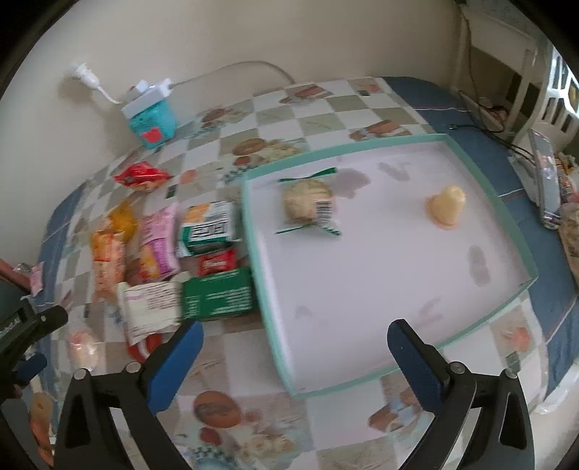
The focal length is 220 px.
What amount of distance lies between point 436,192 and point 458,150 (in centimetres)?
8.5

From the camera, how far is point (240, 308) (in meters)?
0.176

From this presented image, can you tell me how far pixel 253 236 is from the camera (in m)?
0.205

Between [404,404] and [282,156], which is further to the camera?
[282,156]

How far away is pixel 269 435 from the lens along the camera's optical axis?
0.147 m

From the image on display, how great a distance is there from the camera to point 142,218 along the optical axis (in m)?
0.278

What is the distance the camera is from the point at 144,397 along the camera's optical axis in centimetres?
5.0

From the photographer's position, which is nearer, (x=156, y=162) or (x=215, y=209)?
(x=215, y=209)

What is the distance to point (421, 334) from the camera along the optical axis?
165 millimetres

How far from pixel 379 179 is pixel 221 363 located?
261 mm

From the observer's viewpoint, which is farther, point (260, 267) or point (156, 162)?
point (156, 162)

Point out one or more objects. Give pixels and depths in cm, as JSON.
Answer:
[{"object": "teal box", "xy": [151, 121], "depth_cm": 30.7}, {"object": "red packet", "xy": [142, 175], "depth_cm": 24.8}, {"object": "yellow jelly cup", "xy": [445, 210], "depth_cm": 18.9}, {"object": "teal-rimmed tray", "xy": [263, 297], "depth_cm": 17.4}, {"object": "green box", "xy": [216, 298], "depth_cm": 18.3}, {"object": "wrapped cookie", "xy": [309, 204], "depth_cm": 21.1}]

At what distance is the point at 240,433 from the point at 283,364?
8.6cm

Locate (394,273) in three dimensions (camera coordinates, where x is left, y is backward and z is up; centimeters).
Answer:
(-9.5, -19.2, -1.7)

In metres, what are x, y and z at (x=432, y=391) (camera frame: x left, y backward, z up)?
(-0.051, -0.057, -0.050)

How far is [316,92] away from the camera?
1.141 feet

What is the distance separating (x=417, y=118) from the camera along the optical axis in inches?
11.20

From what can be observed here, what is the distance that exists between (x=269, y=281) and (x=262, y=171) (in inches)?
4.90
